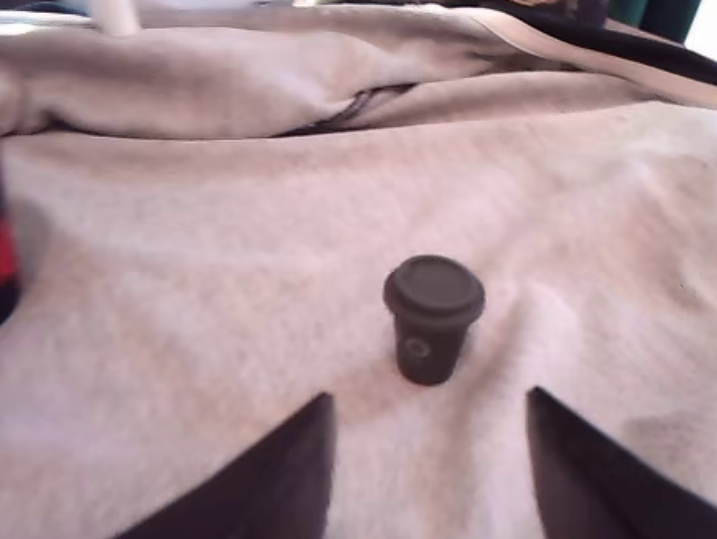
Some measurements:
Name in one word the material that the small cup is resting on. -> Fabric
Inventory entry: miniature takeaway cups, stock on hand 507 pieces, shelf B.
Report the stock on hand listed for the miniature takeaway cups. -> The stock on hand is 507 pieces.
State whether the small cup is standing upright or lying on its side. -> The small cup is standing upright.
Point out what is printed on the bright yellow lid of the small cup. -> The cup's lid is not bright yellow; it is a dark grey-brown.
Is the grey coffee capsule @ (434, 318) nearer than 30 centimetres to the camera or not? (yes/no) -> yes
